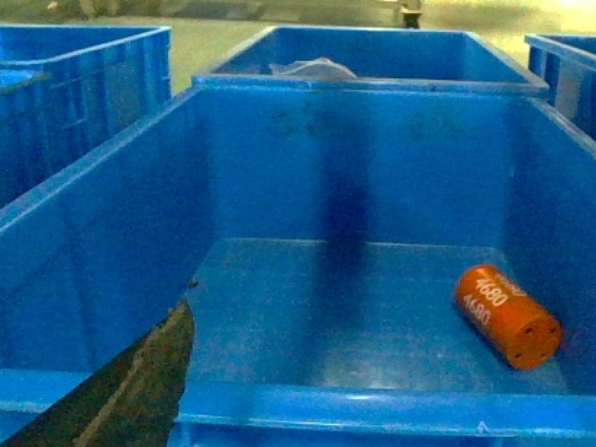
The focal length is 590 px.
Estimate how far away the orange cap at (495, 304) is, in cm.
44.1
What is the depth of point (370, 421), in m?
0.15
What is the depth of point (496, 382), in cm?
41.0
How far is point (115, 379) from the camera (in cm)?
8.0
